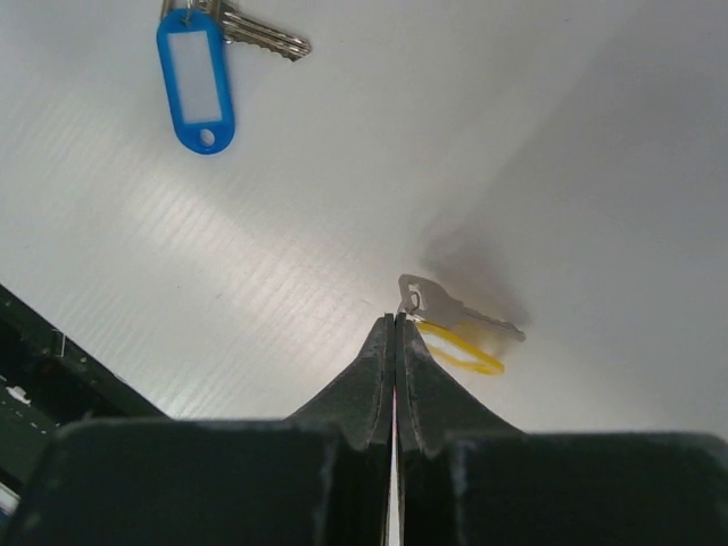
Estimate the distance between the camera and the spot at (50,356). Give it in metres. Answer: 0.230m
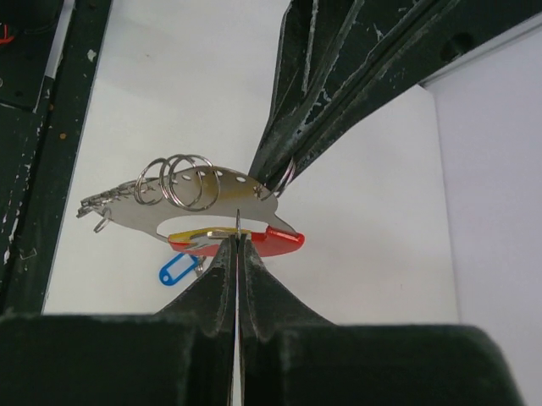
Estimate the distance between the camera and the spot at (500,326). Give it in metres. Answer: 0.671m
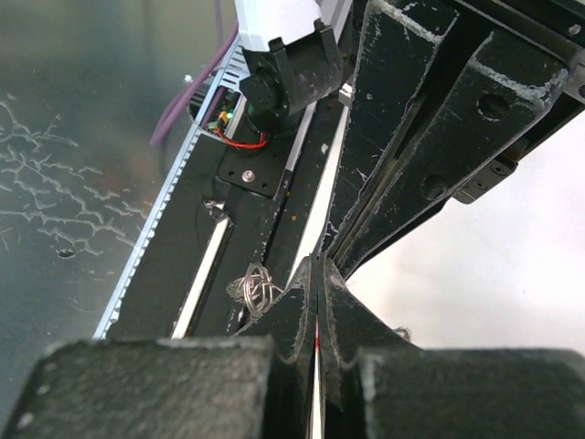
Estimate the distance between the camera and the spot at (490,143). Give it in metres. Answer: 0.100m
